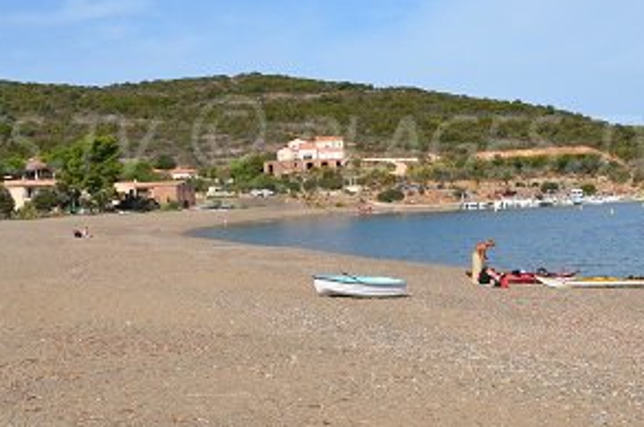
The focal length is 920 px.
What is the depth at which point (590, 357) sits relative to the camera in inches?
521

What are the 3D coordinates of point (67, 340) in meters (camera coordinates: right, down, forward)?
(-3.81, 1.89, 13.68)

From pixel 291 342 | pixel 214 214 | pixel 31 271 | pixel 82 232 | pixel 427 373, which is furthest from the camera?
pixel 214 214

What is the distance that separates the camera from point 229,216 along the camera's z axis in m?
69.3

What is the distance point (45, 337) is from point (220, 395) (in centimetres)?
471

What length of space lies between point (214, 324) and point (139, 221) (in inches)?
1855

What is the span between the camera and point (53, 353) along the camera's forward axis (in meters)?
12.6

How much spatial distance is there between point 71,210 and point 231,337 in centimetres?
5970

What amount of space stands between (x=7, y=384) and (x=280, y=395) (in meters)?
3.18

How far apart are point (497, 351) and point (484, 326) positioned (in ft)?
8.90

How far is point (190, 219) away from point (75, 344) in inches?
2105

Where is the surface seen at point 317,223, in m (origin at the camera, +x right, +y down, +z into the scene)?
(-0.34, 0.72, 66.90)

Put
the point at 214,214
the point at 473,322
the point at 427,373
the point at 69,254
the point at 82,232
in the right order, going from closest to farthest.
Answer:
the point at 427,373 → the point at 473,322 → the point at 69,254 → the point at 82,232 → the point at 214,214

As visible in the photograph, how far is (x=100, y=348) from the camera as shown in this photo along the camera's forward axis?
1296cm

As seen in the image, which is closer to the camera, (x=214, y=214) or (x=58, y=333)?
(x=58, y=333)

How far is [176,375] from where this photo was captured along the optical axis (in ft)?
36.9

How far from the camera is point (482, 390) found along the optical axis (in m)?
10.7

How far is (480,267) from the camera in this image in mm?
24273

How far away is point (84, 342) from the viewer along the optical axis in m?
13.5

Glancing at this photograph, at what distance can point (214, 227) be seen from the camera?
5959 cm

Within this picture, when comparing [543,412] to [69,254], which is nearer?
[543,412]

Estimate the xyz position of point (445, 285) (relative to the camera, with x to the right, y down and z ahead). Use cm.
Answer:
(320, 186, 2421)

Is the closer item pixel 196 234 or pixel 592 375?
pixel 592 375
